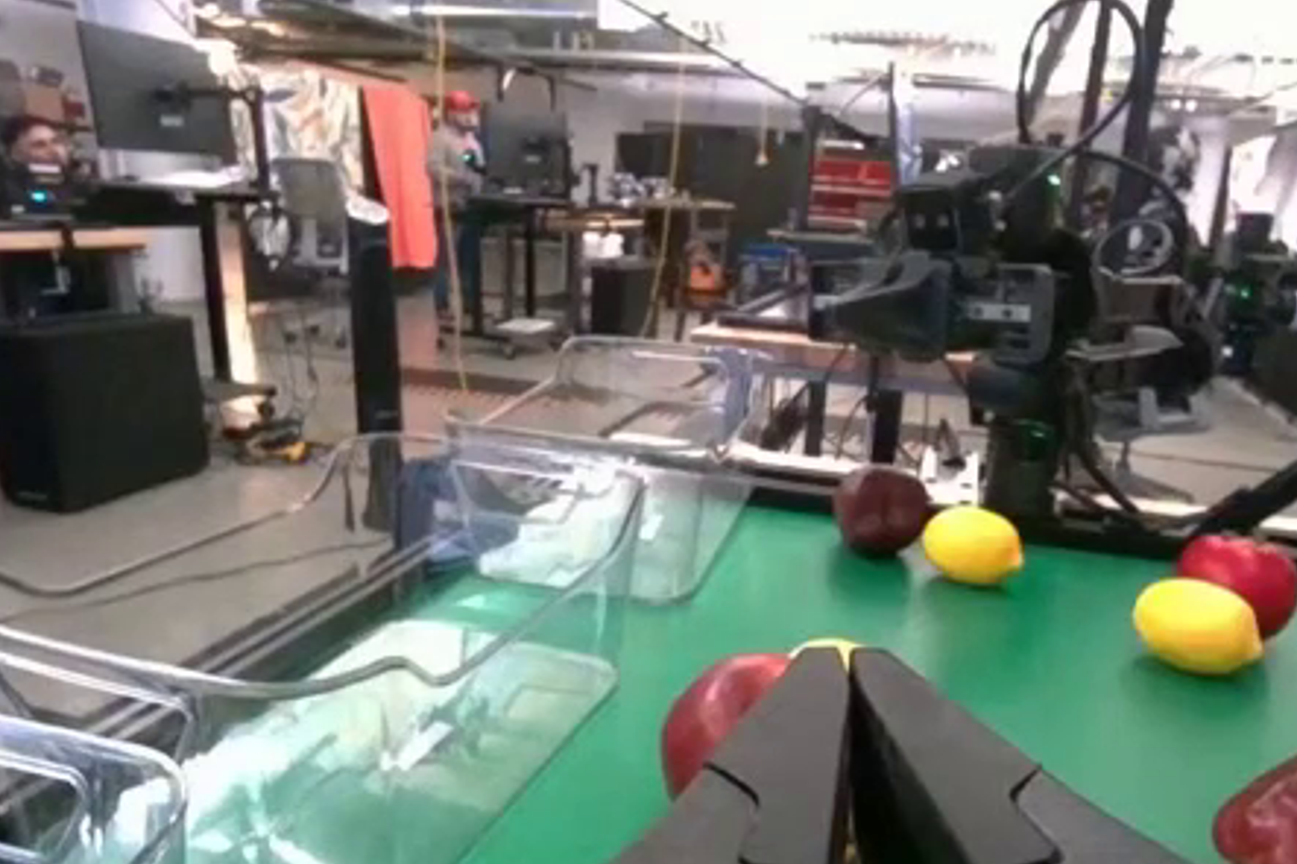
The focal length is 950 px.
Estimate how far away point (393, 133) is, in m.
4.629
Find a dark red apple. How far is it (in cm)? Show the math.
Location: (1234, 563)
Endpoints: (1199, 538), (1295, 610)
Size in pixels = √((1295 - 1199)² + (610 - 538)²) = 120 px
True size ≈ 6.8 cm
Distance = focal length × true size / size in pixels = 950 × 6.8 / 120 = 53.8 cm
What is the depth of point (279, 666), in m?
0.468
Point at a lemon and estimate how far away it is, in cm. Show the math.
Location: (1193, 622)
Endpoints: (1190, 668), (1206, 585)
Size in pixels = √((1206 - 1190)² + (668 - 585)²) = 85 px
True size ≈ 4.8 cm
Distance = focal length × true size / size in pixels = 950 × 4.8 / 85 = 53.6 cm
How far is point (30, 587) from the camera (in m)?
2.309
